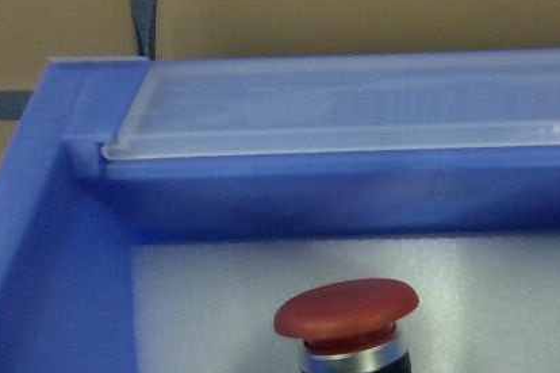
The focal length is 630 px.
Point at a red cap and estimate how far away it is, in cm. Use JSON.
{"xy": [348, 315], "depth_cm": 15.7}
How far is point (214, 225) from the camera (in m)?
0.18
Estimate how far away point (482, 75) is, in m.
0.16
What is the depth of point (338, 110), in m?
0.15
